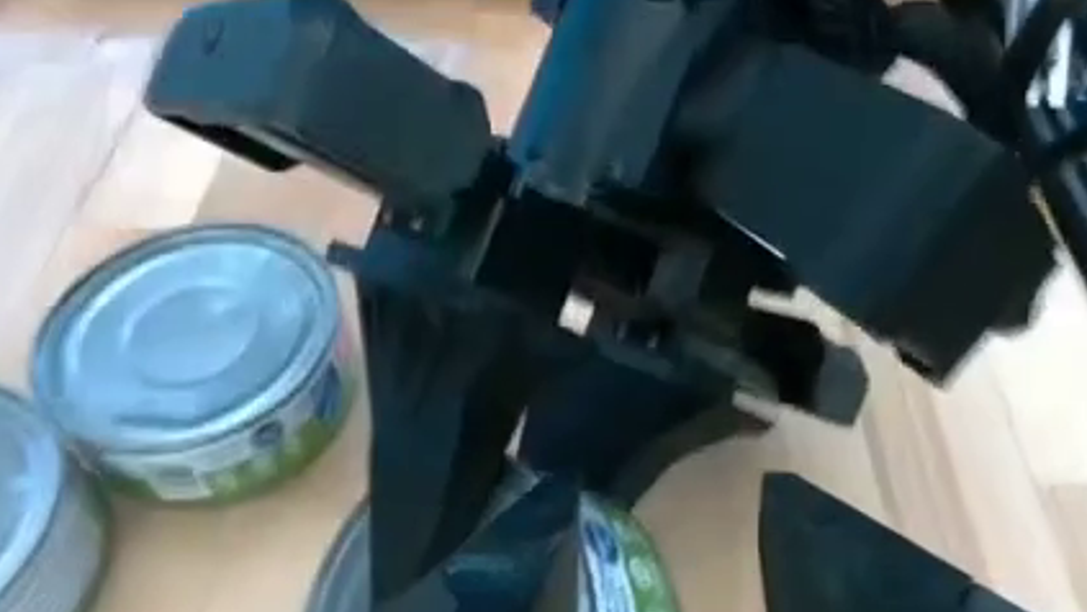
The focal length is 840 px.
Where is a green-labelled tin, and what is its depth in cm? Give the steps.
Pixel: (188, 361)
Edge pixels: (34, 363), (343, 363)
Span in pixels = 343 - 34 = 309 px
Actual span ≈ 8.3 cm
Distance from the camera = focal length * actual span / span in pixels = 840 * 8.3 / 309 = 22.6 cm
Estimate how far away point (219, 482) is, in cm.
22.6
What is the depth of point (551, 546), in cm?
8.0
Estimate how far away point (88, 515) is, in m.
0.216
